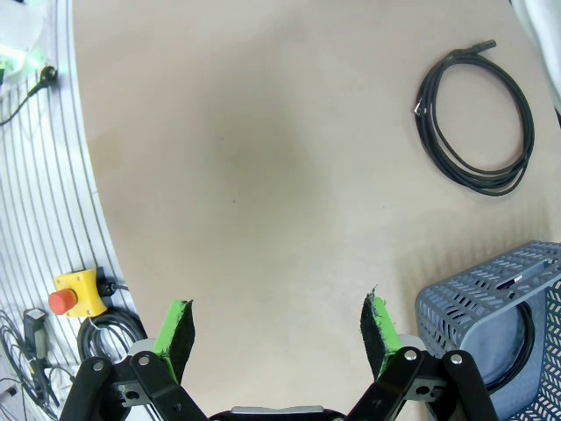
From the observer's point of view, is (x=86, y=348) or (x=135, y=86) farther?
(x=86, y=348)

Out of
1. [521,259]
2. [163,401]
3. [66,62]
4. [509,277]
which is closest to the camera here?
[163,401]

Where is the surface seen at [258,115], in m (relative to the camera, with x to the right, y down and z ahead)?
(-0.022, -0.104, 0.312)

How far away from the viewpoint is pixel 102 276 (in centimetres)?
47.7

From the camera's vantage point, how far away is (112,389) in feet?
0.272

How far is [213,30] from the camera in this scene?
0.306 m

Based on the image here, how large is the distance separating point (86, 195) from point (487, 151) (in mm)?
592

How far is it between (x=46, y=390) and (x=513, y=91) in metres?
0.964

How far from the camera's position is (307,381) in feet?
1.091

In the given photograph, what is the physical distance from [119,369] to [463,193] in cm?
35.0

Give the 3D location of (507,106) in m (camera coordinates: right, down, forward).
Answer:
(0.282, -0.136, 0.301)

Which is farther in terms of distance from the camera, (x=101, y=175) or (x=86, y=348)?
(x=86, y=348)

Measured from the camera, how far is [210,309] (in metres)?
0.329

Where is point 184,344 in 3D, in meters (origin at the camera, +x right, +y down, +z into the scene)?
(-0.039, 0.052, 0.119)

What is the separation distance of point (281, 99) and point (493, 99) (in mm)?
258

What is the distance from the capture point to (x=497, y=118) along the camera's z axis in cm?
30.3

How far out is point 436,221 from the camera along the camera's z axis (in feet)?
1.031

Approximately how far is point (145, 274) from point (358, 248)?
0.768 ft

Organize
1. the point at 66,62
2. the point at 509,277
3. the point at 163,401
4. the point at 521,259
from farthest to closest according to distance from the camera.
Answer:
the point at 66,62 → the point at 521,259 → the point at 509,277 → the point at 163,401

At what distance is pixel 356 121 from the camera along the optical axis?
0.310m

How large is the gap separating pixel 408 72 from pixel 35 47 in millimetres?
693

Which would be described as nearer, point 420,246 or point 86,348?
point 420,246

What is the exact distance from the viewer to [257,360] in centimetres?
33.2
